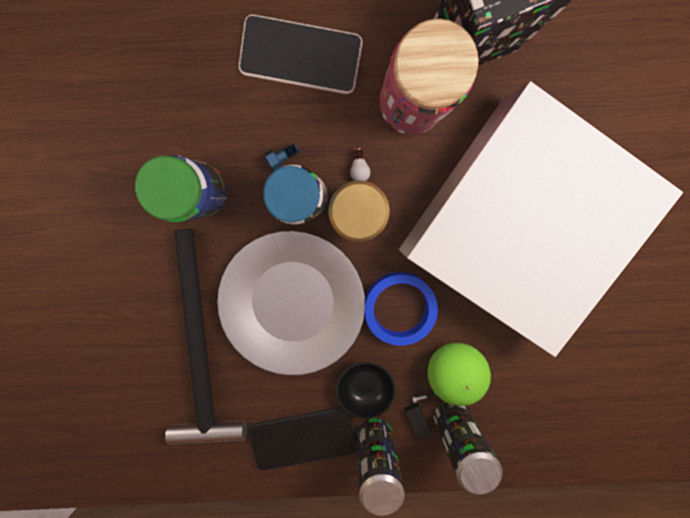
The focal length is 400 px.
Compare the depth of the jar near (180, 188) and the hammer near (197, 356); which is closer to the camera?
the jar
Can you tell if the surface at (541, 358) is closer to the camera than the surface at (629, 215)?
no
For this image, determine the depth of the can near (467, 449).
47.7 cm
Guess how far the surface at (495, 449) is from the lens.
60.5 cm
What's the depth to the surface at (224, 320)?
56.2 cm
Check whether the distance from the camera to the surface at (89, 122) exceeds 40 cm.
yes
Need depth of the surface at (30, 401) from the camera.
60.0 cm
